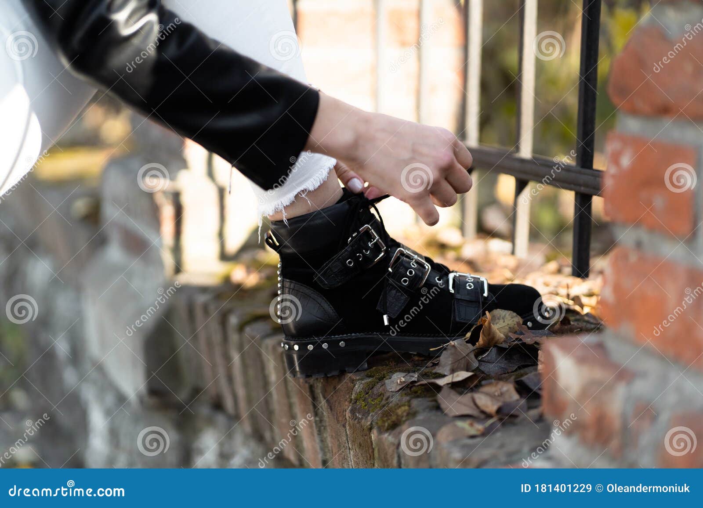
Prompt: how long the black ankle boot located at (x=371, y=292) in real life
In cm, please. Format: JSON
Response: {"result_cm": 26.6}

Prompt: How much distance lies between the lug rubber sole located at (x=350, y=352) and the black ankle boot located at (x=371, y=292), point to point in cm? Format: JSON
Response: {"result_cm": 6.4}

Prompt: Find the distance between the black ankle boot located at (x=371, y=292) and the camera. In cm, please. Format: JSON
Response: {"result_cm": 107.9}

